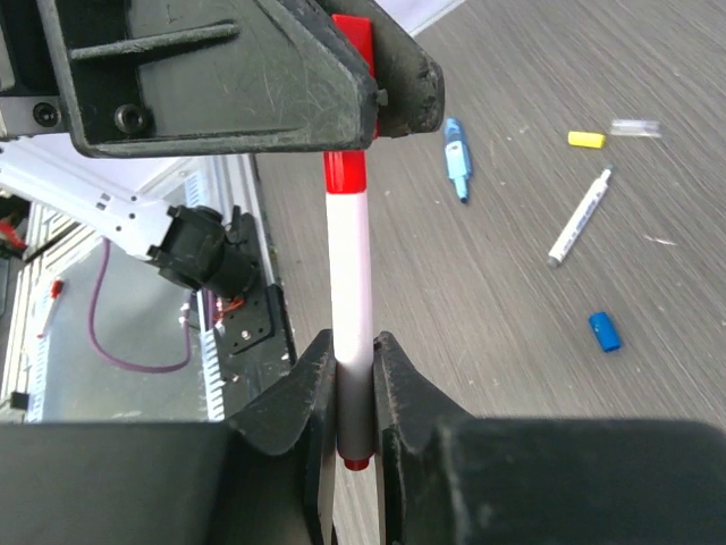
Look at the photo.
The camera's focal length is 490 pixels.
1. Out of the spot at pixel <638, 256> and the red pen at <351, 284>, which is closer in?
red pen at <351, 284>
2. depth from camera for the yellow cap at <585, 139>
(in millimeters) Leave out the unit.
478
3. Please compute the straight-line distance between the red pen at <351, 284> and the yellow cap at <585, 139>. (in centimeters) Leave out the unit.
44.8
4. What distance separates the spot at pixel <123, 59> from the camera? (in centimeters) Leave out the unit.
11.5
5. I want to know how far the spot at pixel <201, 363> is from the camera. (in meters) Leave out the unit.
0.629
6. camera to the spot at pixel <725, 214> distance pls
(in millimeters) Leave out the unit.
398
